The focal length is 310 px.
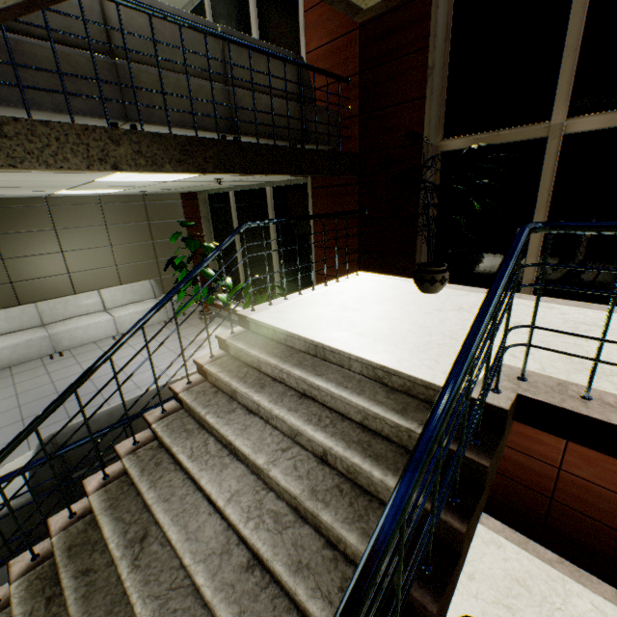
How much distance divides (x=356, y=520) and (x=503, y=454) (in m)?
3.64

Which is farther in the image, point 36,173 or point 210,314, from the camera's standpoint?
point 210,314

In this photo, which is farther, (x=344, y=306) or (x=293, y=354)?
(x=344, y=306)

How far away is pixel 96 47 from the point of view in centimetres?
243

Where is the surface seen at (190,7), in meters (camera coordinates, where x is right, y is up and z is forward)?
(-2.39, 6.09, 6.23)

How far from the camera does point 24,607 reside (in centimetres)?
214

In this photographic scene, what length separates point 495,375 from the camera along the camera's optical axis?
1745 mm

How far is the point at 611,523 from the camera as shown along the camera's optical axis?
3.61m

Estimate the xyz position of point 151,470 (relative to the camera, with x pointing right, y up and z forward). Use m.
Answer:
(-1.29, -1.34, 2.55)

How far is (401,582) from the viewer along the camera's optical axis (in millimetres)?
1178

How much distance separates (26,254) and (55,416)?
4004 mm

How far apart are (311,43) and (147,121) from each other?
328cm

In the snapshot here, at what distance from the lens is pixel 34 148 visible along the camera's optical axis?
2.02 m

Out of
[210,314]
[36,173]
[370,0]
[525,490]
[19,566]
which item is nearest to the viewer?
[19,566]

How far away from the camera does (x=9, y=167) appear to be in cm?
196

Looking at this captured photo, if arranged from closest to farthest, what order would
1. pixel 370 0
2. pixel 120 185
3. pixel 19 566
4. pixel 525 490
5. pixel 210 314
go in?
1. pixel 19 566
2. pixel 370 0
3. pixel 525 490
4. pixel 120 185
5. pixel 210 314

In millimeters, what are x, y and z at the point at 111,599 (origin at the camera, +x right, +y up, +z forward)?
(-1288, -1899, 2016)

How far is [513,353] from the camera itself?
7.58 ft

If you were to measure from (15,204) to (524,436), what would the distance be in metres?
9.87

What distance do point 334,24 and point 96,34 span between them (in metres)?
3.28

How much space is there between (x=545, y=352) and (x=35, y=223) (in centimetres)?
898

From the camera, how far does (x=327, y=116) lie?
168 inches

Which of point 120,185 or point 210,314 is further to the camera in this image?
point 210,314
